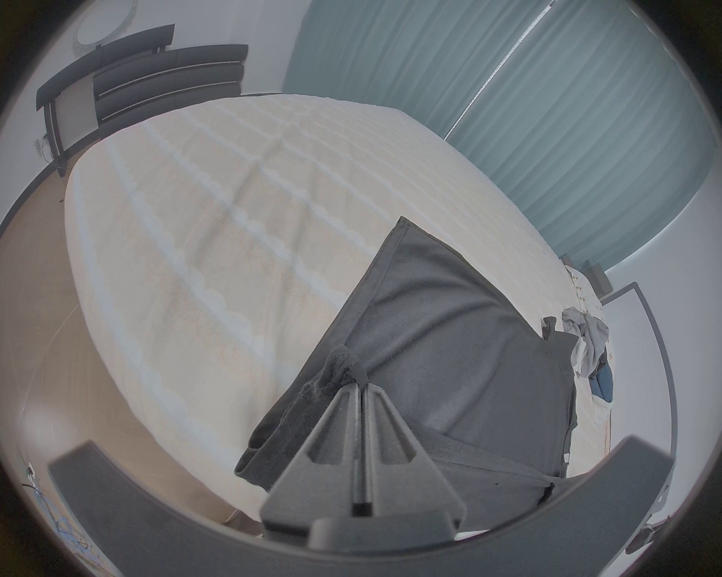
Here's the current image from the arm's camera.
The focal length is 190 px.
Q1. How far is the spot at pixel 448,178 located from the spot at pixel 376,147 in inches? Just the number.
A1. 9.5

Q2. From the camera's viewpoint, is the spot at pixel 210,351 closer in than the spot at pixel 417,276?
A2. Yep.

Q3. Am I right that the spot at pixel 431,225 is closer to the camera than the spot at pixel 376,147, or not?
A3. Yep.

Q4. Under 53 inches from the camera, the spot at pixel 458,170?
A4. Yep.

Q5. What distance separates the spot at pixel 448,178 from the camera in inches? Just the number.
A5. 19.2

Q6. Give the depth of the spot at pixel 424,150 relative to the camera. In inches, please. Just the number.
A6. 21.5

